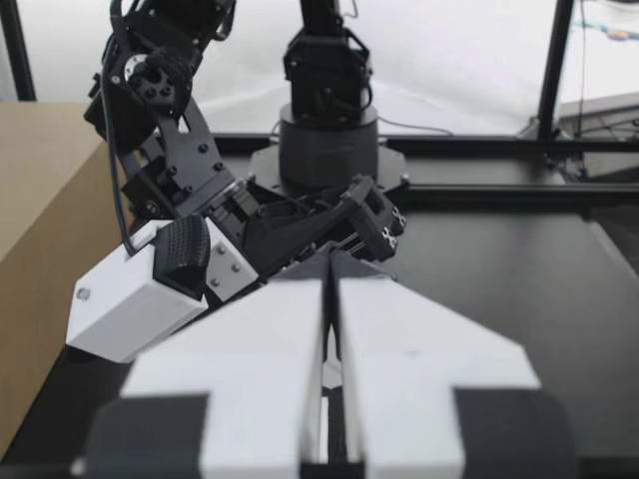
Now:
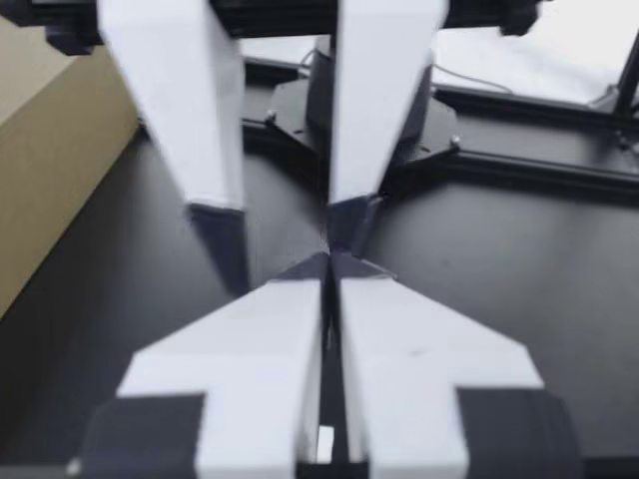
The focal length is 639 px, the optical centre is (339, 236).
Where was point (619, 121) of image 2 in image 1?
[544, 145]
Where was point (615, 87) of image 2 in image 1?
[536, 118]
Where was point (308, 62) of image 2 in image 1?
[276, 131]
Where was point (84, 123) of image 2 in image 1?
[103, 199]
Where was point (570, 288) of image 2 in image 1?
[510, 278]
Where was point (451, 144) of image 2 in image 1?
[402, 180]
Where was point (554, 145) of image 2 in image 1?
[490, 171]
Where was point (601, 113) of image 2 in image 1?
[528, 140]
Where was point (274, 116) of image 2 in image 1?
[253, 177]
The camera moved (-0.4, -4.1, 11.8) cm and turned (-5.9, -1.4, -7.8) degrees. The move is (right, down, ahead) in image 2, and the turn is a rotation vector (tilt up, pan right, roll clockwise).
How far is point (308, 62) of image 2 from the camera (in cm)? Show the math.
Match in image 1: (276, 131)
Lens distortion: small
With the camera's turn undone = (276, 131) rotated by (5.9, 1.4, 7.8) degrees = (310, 56)
Disparity in y = 56 − 62 = -6 px, too small to triangulate
Depth by eye ≈ 81.2 cm
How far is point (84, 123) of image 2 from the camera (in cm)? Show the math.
Match in image 1: (103, 199)
Lens distortion: small
With the camera's turn undone = (103, 199) rotated by (5.9, 1.4, 7.8) degrees = (129, 102)
Disparity in x = 129 − 84 = 45 px
Pixels from centre = 129 − 339 = -210 px
Depth = (focal length × move right − pixels from centre × move ahead) / disparity = (639 × (-0.4) − (-210) × 11.8) / 45 = (-255.6 − (-2478)) / 45 = 2222.4 / 45 = 49.4 cm
